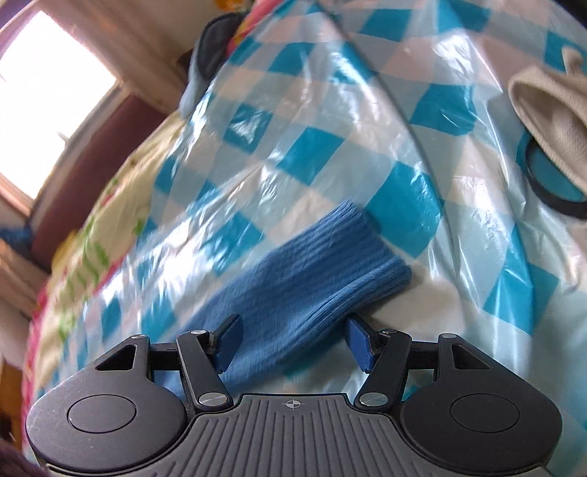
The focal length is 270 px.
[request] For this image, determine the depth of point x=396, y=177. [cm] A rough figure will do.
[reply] ~17 centimeters
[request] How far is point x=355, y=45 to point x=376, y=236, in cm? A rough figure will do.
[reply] ~22 centimeters
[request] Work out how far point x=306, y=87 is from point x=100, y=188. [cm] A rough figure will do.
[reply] ~202 centimeters
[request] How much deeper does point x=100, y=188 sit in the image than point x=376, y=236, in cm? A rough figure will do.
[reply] ~148 centimeters
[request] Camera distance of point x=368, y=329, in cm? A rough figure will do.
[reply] ~10 centimeters
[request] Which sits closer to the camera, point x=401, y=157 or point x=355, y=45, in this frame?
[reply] point x=401, y=157
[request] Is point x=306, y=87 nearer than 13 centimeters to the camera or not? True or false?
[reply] false
